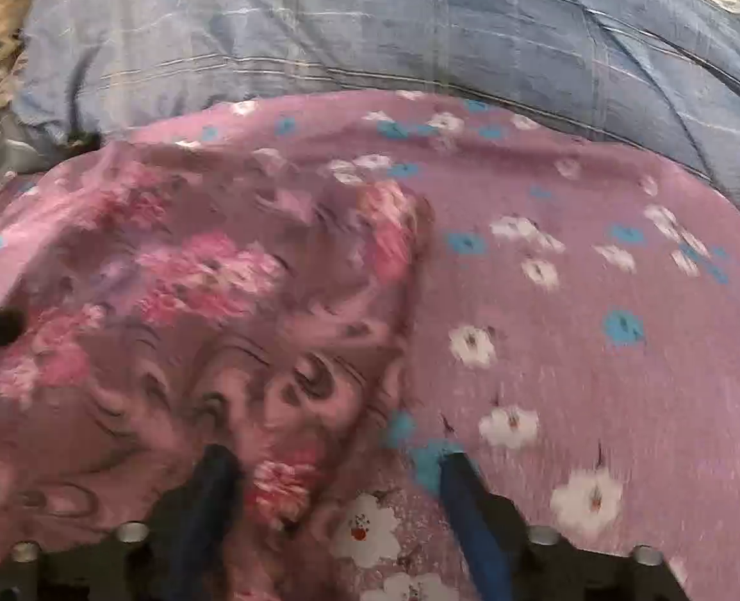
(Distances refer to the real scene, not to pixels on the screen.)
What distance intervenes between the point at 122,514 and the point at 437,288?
0.532 feet

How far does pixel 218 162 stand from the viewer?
221mm

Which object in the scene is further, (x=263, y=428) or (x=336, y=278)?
(x=336, y=278)

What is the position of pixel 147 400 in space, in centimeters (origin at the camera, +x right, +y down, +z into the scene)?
(-7.6, 3.3, 11.7)

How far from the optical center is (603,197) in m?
0.268

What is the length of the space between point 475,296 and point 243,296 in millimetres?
106

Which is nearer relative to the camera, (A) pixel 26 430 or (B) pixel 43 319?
(A) pixel 26 430

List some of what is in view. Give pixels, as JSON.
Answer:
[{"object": "blue plaid pillow", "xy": [390, 12]}]

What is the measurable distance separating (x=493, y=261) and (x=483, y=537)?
0.501ft

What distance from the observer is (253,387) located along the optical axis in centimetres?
12.4

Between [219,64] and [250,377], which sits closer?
[250,377]

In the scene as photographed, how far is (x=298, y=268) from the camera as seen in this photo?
16.5cm

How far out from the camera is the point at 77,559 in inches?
1.98

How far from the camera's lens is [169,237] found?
0.177 m

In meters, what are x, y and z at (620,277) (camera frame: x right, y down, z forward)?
(0.149, -0.019, 0.201)

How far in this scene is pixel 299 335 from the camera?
0.142 m

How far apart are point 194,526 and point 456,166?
280 millimetres

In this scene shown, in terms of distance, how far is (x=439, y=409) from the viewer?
146 millimetres
